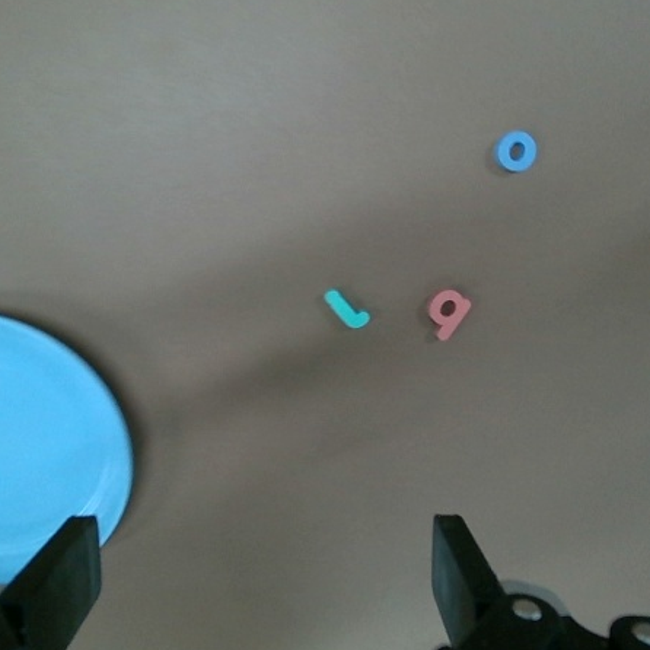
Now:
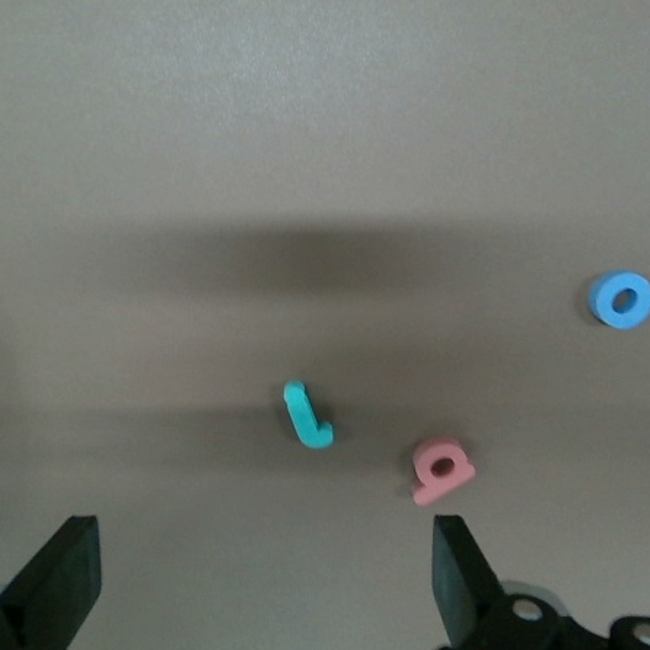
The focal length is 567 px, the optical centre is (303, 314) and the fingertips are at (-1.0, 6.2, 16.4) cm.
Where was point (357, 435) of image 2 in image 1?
[384, 308]
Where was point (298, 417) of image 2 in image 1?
[341, 311]
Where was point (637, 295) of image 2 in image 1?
[523, 144]
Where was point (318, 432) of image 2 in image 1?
[358, 315]
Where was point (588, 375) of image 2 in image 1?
[517, 210]
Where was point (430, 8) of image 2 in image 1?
[319, 21]
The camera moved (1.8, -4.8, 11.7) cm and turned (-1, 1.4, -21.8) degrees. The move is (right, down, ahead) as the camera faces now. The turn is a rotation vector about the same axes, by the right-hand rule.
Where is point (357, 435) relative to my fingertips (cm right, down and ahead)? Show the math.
In image 1: (384, 308)
Lens distortion: small
Without the rotation = (384, 308) rotated by (1, -1.4, 21.8) degrees = (369, 326)
Parallax in y = 326 - 435 = -109 px
Pixels from centre = 326 - 314 = 12 px
Depth = (focal length * move down - pixels from centre * move ahead) / parallax = (567 * (-4.8) - 12 * 11.7) / (-109) = (-2721.6 - 140.4) / (-109) = -2862 / (-109) = 26.3 cm
Right of the camera = (x - centre x) * depth / focal length = (357 - 303) * 26.3 / 567 = 2.5 cm
Down from the camera = (y - centre y) * depth / focal length = (435 - 314) * 26.3 / 567 = 5.6 cm
Offset = (right, down, depth) - fingertips = (2.5, 5.6, 26.3) - (-1.0, 6.2, 16.4) = (3.5, -0.6, 9.9) cm
If I closed now, would that point be between the fingertips? no
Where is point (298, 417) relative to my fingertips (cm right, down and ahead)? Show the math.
In image 1: (341, 311)
Lens distortion: small
Without the rotation = (341, 311) rotated by (1, -1.4, 21.8) degrees = (328, 313)
Parallax in y = 313 - 417 = -104 px
Pixels from centre = 313 - 314 = -1 px
Depth = (focal length * move down - pixels from centre * move ahead) / parallax = (567 * (-4.8) - (-1) * 11.7) / (-104) = (-2721.6 - (-11.7)) / (-104) = -2709.9 / (-104) = 26.1 cm
Right of the camera = (x - centre x) * depth / focal length = (298 - 303) * 26.1 / 567 = -0.2 cm
Down from the camera = (y - centre y) * depth / focal length = (417 - 314) * 26.1 / 567 = 4.7 cm
Offset = (right, down, depth) - fingertips = (-0.2, 4.7, 26.1) - (-1.0, 6.2, 16.4) = (0.8, -1.5, 9.7) cm
If I closed now, would that point be between the fingertips? no
